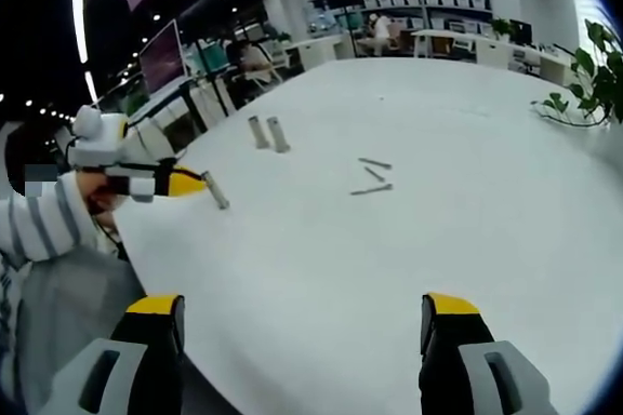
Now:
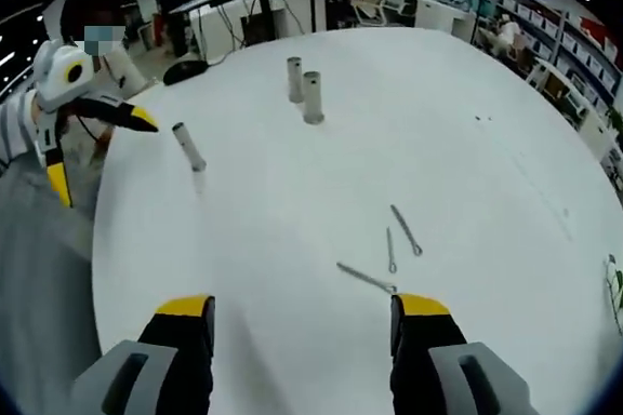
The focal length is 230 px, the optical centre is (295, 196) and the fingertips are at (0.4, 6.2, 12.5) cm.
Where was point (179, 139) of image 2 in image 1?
[207, 183]
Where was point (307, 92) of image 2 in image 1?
[273, 133]
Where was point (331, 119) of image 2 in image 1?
[296, 145]
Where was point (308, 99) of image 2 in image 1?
[275, 137]
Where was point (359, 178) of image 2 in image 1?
[332, 160]
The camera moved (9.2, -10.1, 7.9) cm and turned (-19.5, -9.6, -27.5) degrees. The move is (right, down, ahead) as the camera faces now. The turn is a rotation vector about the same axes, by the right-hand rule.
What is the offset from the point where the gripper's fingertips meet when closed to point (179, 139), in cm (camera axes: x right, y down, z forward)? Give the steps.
In image 1: (207, 183)
Lens distortion: too large to triangulate
Estimated depth ≈ 20.9 cm
Right of the camera ≈ -11.9 cm
Down from the camera ≈ -5.9 cm
Offset = (right, down, depth) - fingertips = (-11.9, -5.9, 20.9) - (0.4, 6.2, 12.5) = (-12.3, -12.1, 8.4) cm
Would closing now pinch that exact spot? no
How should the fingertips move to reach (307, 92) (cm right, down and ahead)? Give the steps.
In image 1: (273, 133)
Lens distortion: small
With the camera's turn undone = (273, 133) rotated by (19.5, 9.6, 27.5) degrees = (369, 44)
Shift in x = 369 - 307 = 62 px
Pixels from centre = 369 - 295 = 74 px
Depth = (focal length × move right - pixels from centre × move ahead) / shift = (230 × 9.2 - 74 × 7.9) / 62 = (2116 - 584.6) / 62 = 1531.4 / 62 = 24.7 cm
Right of the camera ≈ 1.4 cm
Down from the camera ≈ -12.2 cm
Offset = (right, down, depth) - fingertips = (1.4, -12.2, 24.7) - (0.4, 6.2, 12.5) = (1.0, -18.4, 12.2) cm
Would closing now pinch that exact spot? no
